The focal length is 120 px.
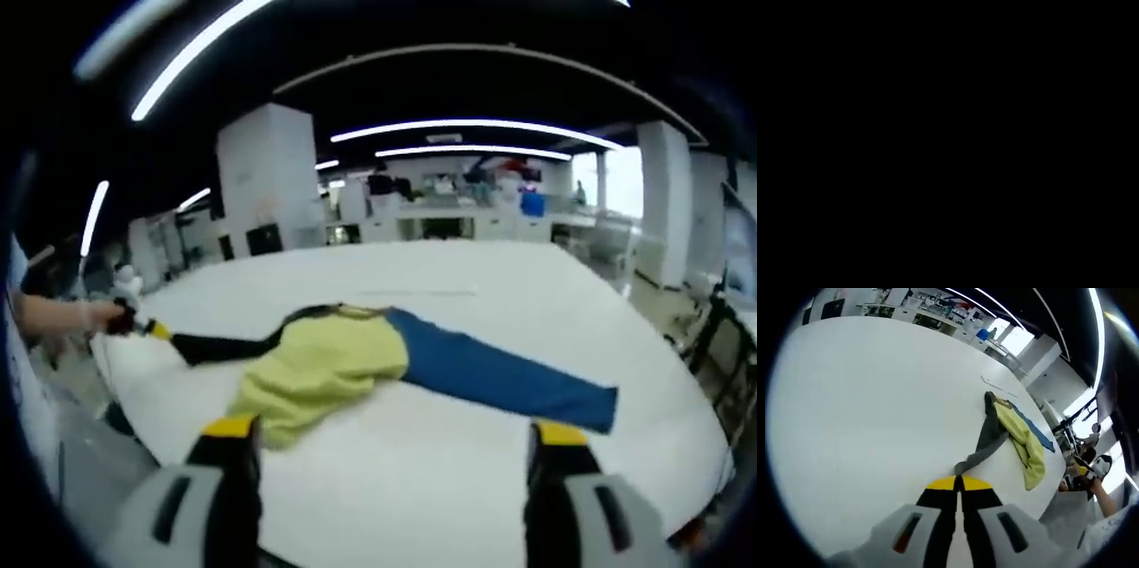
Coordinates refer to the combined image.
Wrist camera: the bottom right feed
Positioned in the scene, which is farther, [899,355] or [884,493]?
[899,355]

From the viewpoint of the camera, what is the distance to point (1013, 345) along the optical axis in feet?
15.364

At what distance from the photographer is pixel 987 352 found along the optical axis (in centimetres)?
292.3

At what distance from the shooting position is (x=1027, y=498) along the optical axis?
25.4 cm

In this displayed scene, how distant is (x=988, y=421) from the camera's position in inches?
13.40

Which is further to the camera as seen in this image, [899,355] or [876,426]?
[899,355]

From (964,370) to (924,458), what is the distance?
1.369ft

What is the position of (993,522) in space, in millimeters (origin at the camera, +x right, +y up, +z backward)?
(19, -53, -49)

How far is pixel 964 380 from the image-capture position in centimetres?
42.7

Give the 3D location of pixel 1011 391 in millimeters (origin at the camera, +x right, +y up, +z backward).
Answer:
(329, 195, -675)

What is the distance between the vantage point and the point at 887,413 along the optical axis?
201 millimetres

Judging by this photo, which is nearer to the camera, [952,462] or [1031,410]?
[952,462]

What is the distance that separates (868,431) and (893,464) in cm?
6.8

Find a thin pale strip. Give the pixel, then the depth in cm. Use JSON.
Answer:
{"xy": [993, 385], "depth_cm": 55.1}

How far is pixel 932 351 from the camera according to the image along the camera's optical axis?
1.480 ft

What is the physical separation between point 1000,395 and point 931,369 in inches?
12.89

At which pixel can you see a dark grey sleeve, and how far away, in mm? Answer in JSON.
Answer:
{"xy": [990, 437], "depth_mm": 307}

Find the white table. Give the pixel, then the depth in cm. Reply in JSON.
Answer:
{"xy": [870, 405], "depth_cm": 18.8}

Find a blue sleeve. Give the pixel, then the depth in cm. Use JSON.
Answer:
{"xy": [1035, 429], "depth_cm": 55.4}

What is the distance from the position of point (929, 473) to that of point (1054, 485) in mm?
567

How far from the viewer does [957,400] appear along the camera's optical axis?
1.083 ft
